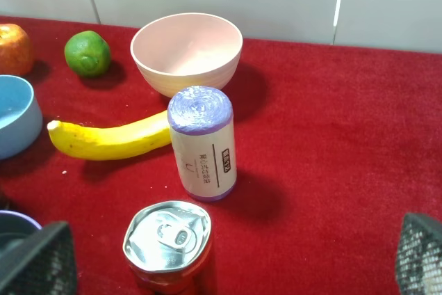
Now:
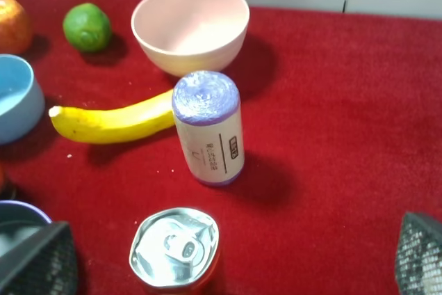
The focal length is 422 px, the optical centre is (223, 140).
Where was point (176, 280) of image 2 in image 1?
[169, 265]
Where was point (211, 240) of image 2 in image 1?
[203, 230]
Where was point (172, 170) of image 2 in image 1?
[165, 186]
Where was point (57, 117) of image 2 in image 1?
[55, 131]
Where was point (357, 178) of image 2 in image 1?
[346, 195]
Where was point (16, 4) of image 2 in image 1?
[20, 30]
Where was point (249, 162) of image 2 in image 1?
[241, 179]
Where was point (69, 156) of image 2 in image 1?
[64, 172]
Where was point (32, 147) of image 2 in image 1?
[27, 163]
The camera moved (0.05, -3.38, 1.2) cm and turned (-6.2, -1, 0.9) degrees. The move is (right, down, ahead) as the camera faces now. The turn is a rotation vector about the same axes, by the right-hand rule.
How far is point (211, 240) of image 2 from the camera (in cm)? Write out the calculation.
In image 1: (203, 230)
Lens distortion: small
With the camera's turn undone = (203, 230) rotated by (6.2, 1, -0.9) degrees = (212, 183)
Disparity in y = 183 - 240 = -57 px
Pixels from centre = 183 - 140 = 43 px
Depth = (focal length × move down - pixels from centre × move ahead) / disparity = (422 × (-3.38) - 43 × 1.2) / (-57) = (-1426.36 - 51.6) / (-57) = -1477.96 / (-57) = 25.9 cm
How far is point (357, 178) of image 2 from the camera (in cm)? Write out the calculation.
In image 1: (346, 195)
Lens distortion: small
With the camera's turn undone = (346, 195) rotated by (6.2, 1, -0.9) degrees = (354, 147)
Disparity in y = 147 - 178 = -31 px
Pixels from centre = 147 - 140 = 7 px
Depth = (focal length × move down - pixels from centre × move ahead) / disparity = (422 × (-3.38) - 7 × 1.2) / (-31) = (-1426.36 - 8.4) / (-31) = -1434.76 / (-31) = 46.3 cm
